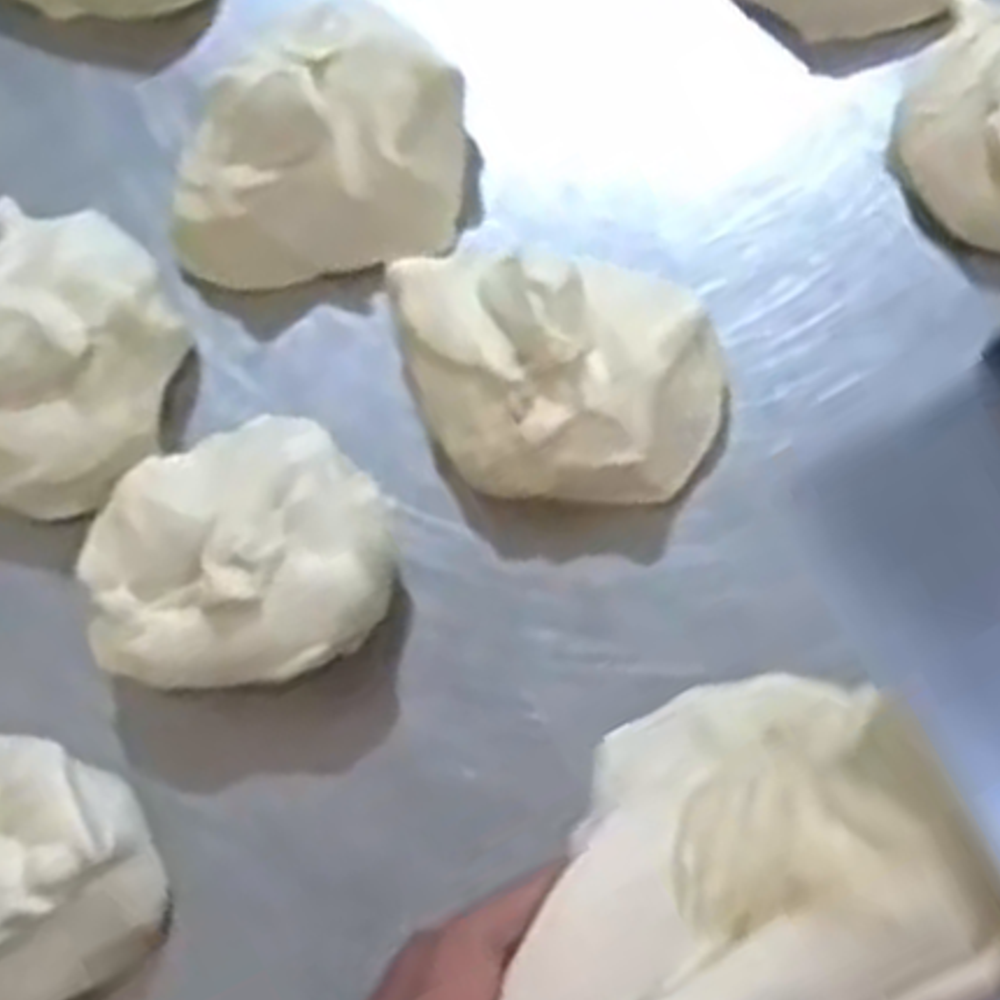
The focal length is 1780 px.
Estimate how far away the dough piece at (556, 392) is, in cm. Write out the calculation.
Opposite edges: (408, 372), (726, 372)
Real span ~ 11.4 cm
Span in pixels = 726 - 408 = 318 px
Depth = focal length * real span / span in pixels = 1780 * 11.4 / 318 = 63.8 cm
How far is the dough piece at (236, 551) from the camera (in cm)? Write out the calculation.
Opposite edges: (78, 555), (396, 555)
Real span ~ 11.2 cm
Span in pixels = 396 - 78 = 318 px
Depth = focal length * real span / span in pixels = 1780 * 11.2 / 318 = 62.7 cm
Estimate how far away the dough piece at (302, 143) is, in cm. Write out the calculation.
Opposite edges: (178, 160), (468, 160)
Real span ~ 10.9 cm
Span in pixels = 468 - 178 = 290 px
Depth = focal length * real span / span in pixels = 1780 * 10.9 / 290 = 66.9 cm
